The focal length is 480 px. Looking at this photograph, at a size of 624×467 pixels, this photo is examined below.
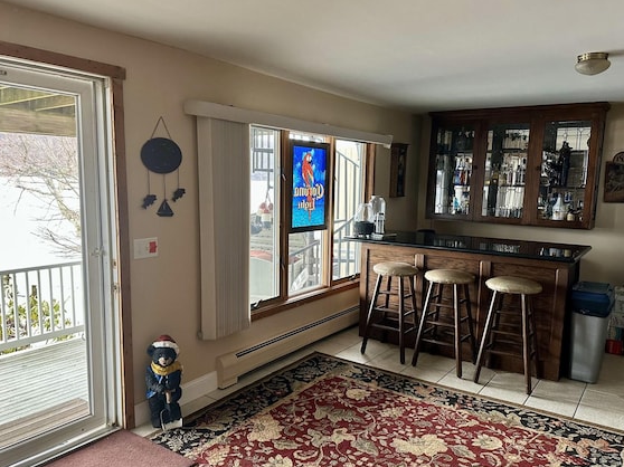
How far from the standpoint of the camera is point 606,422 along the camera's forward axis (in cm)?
301

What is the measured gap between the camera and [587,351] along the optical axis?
3575 mm

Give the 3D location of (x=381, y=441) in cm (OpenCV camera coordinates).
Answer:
(40, 120, 272)

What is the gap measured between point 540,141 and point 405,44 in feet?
9.00

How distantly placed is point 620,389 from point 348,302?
2352 millimetres

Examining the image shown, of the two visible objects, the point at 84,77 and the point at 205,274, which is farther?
the point at 205,274

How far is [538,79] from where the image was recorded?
3674 mm

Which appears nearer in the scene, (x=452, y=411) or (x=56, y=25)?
(x=56, y=25)

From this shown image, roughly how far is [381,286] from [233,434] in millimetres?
2146

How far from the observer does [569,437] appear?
282cm

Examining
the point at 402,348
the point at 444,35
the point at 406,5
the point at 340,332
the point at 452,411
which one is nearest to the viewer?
the point at 406,5

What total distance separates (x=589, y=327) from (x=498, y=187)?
2.00 metres

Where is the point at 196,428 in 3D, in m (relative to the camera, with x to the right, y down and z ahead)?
(-0.70, 1.17, 2.83)

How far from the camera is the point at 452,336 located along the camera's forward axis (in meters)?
4.10

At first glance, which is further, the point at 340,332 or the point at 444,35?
the point at 340,332

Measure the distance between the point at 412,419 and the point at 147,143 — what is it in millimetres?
2335

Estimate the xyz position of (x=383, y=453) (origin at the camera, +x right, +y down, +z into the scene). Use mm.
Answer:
(392, 1216, 2613)

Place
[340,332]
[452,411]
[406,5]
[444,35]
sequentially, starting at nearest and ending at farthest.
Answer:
1. [406,5]
2. [444,35]
3. [452,411]
4. [340,332]

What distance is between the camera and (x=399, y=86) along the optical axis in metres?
4.02

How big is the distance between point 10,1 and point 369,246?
126 inches

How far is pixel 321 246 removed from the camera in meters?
4.55

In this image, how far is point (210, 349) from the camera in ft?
10.8

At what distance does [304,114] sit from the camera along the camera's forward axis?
3.98m
